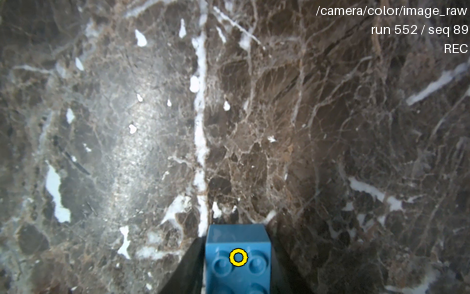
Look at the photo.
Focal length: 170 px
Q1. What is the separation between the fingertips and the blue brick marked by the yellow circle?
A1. The gap is 18 mm.

